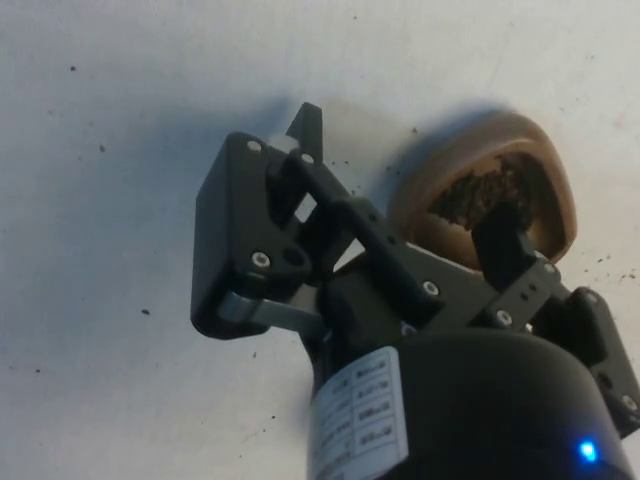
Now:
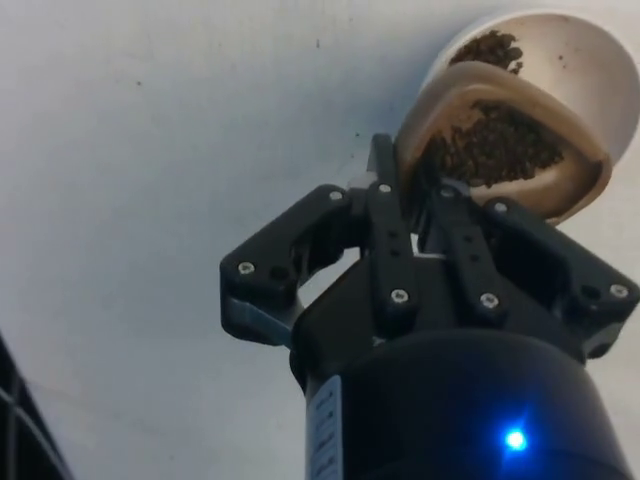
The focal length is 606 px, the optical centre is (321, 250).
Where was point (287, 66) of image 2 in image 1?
[216, 367]
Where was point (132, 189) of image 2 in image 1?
[1, 447]
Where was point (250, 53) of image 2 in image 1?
[178, 356]
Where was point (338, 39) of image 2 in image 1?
[275, 353]
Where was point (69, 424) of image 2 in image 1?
out of view
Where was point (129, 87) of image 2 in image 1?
[23, 372]
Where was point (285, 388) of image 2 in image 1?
out of view
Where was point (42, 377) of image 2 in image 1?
out of view
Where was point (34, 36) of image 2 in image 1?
out of view
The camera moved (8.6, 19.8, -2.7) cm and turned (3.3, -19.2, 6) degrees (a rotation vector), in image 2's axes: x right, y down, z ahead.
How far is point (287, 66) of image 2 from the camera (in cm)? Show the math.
Same point in image 1: (216, 367)
Lens distortion: small
With the camera's turn undone = (216, 367) rotated by (-3.3, 19.2, -6) degrees = (436, 404)
Shift in y = 404 - 66 = 338 px
Pixels from centre = 404 - 250 = 154 px
Depth = (focal length × move down - pixels from centre × move ahead) / shift = (606 × 19.8 - 154 × (-2.7)) / 338 = (11998.8 - (-415.8)) / 338 = 12414.6 / 338 = 36.7 cm
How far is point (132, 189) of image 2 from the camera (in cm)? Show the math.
Same point in image 1: (1, 447)
Lens distortion: small
With the camera's turn undone = (1, 447) rotated by (-3.3, 19.2, -6) degrees = (246, 484)
Shift in y = 484 - 189 = 295 px
Pixels from centre = 484 - 250 = 234 px
Depth = (focal length × move down - pixels from centre × move ahead) / shift = (606 × 19.8 - 234 × (-2.7)) / 295 = (11998.8 - (-631.8)) / 295 = 12630.6 / 295 = 42.8 cm
